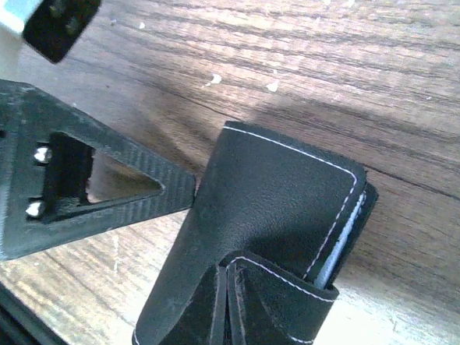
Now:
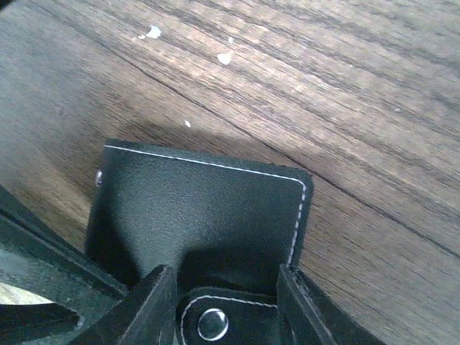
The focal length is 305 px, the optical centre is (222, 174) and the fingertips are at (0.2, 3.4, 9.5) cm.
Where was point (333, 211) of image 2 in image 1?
[384, 194]
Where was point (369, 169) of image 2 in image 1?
[412, 153]
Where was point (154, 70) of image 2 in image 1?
[221, 107]
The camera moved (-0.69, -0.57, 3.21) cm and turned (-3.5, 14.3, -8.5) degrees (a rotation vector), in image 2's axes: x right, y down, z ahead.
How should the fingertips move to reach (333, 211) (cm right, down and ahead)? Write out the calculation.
Match in image 1: (384, 194)
Lens distortion: small
Without the rotation = (384, 194) rotated by (3.5, -14.3, 8.5) degrees = (293, 191)
Disparity in x = 293 − 333 = -40 px
Pixels from centre = 293 − 222 = 71 px
Depth = (focal length × move right − pixels from centre × move ahead) ÷ disparity = (305 × (-0.69) − 71 × 3.21) ÷ (-40) = (-210.45 − 227.91) ÷ (-40) = -438.36 ÷ (-40) = 11.0 cm
Right of the camera = (x − centre x) × depth ÷ focal length = (333 − 222) × 11.0 ÷ 305 = 4.0 cm
Down from the camera = (y − centre y) × depth ÷ focal length = (211 − 174) × 11.0 ÷ 305 = 1.3 cm
From the fingertips = (right, down, depth) − fingertips = (4.0, 1.3, 11.0) − (0.2, 3.4, 9.5) = (3.8, -2.1, 1.5) cm
Between the fingers? no
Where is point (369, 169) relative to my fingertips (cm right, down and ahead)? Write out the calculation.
Match in image 1: (412, 153)
Lens distortion: small
Without the rotation = (412, 153) rotated by (3.5, -14.3, 8.5) degrees = (322, 158)
Disparity in x = 322 − 369 = -47 px
Pixels from centre = 322 − 222 = 100 px
Depth = (focal length × move right − pixels from centre × move ahead) ÷ disparity = (305 × (-0.69) − 100 × 3.21) ÷ (-47) = (-210.45 − 321) ÷ (-47) = -531.45 ÷ (-47) = 11.3 cm
Right of the camera = (x − centre x) × depth ÷ focal length = (369 − 222) × 11.3 ÷ 305 = 5.4 cm
Down from the camera = (y − centre y) × depth ÷ focal length = (169 − 174) × 11.3 ÷ 305 = -0.2 cm
From the fingertips = (right, down, depth) − fingertips = (5.4, -0.2, 11.3) − (0.2, 3.4, 9.5) = (5.2, -3.6, 1.8) cm
Between the fingers? no
